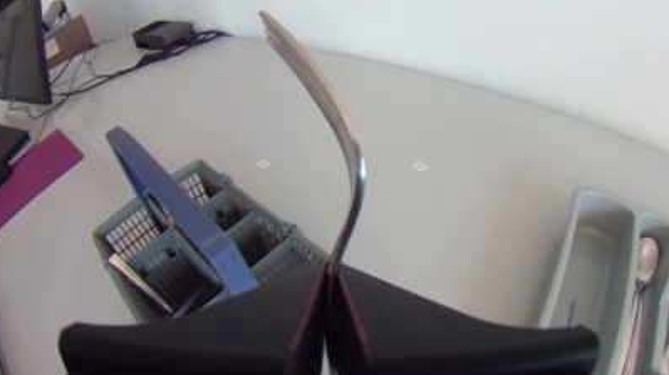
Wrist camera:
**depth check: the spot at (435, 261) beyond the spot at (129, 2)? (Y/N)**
N.

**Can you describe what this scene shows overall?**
A gripper with dark fingers is holding a metal fork upright above a pale tabletop. A grey cutlery basket with a raised handle sits on the left, and a grey tray with a spoon in it is on the right. Cables and some electronic equipment are at the back left.

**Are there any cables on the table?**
Yes, there are dark cables at the back left of the table.

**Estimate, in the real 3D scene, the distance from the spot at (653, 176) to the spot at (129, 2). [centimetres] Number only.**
181.7

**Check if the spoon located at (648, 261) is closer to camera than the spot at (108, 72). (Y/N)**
Y.

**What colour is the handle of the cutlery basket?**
Blue

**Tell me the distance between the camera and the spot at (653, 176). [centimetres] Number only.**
45.2

